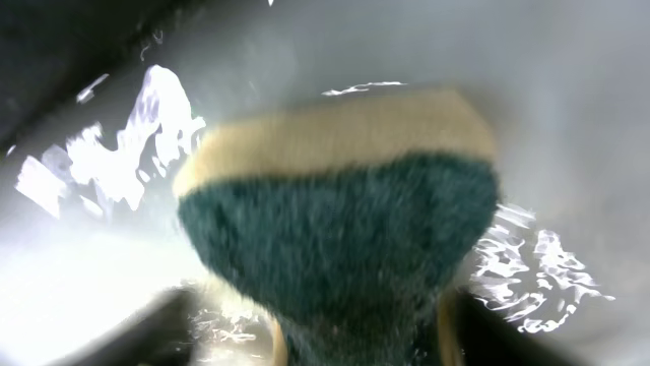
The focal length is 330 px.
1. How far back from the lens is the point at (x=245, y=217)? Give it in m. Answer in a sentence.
The point at (x=245, y=217) is at a depth of 0.078 m.
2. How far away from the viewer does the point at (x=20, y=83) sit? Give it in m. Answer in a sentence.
The point at (x=20, y=83) sits 0.066 m from the camera.
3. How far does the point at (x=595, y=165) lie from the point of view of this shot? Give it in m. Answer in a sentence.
The range from the camera to the point at (x=595, y=165) is 0.078 m.
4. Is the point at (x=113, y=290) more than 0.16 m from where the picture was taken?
No.
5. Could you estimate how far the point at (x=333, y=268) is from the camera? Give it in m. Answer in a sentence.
From the lens, the point at (x=333, y=268) is about 0.078 m away.
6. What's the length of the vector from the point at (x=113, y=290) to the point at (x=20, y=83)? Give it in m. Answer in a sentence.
The direct distance between the point at (x=113, y=290) and the point at (x=20, y=83) works out to 0.058 m.
